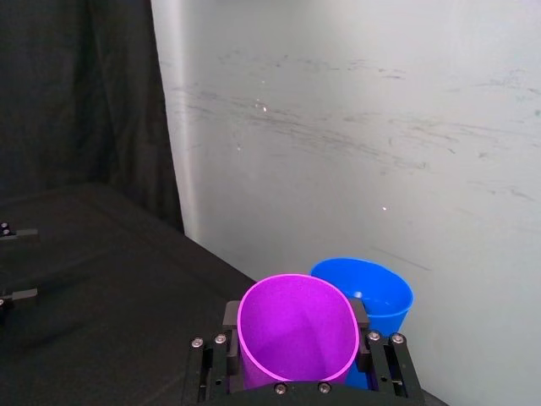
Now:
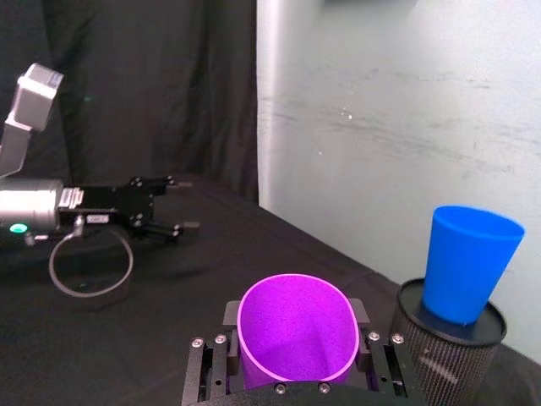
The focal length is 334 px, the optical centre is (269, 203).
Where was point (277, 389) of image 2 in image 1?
on the gripper
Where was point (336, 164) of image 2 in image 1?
[256, 161]
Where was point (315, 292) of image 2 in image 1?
moved
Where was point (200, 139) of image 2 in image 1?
[100, 142]
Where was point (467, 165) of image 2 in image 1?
[385, 161]
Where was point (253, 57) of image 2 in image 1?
[151, 42]
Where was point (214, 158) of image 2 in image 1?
[121, 161]
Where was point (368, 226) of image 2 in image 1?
[293, 226]
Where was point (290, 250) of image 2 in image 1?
[189, 283]
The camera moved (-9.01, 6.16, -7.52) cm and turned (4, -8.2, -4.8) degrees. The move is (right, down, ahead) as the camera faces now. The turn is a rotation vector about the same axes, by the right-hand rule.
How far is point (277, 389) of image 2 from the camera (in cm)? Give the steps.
Match in image 1: it moves with the camera, so can't triangulate
Estimated depth ≈ 10.3 cm
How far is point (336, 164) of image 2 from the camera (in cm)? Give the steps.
Match in image 1: (256, 161)
Lens distortion: small
With the camera's turn undone = (256, 161) rotated by (-4, 8.2, 4.8) degrees = (306, 185)
Shift in x = 306 − 336 = -30 px
Pixels from centre = 306 − 269 = 37 px
Depth = (focal length × move right − pixels from centre × move ahead) ÷ shift = (334 × (-9.01) − 37 × (-7.52)) ÷ (-30) = (-3009.34 − (-278.24)) ÷ (-30) = -2731.1 ÷ (-30) = 91.0 cm
